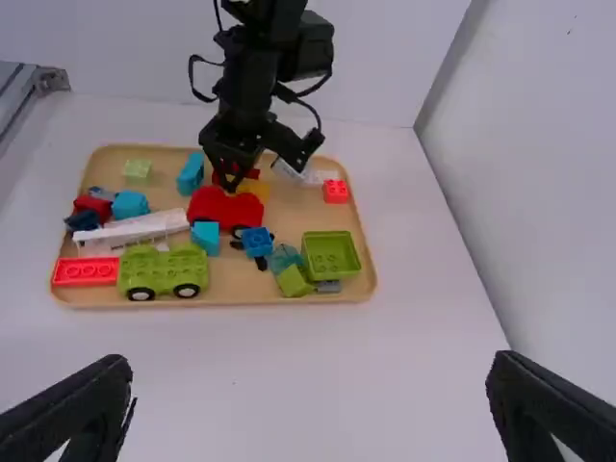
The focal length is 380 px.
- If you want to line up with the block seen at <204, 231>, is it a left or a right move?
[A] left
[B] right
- A
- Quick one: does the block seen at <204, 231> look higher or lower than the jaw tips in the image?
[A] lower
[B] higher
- B
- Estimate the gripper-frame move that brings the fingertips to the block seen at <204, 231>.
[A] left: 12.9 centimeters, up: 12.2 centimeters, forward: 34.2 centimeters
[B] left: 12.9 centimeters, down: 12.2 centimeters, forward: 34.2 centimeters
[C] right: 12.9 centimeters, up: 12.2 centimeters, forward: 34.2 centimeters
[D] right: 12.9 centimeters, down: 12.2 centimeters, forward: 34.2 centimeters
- B
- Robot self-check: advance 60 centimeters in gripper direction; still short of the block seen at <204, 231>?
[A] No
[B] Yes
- A
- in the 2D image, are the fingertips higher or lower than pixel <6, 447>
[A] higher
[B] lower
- A
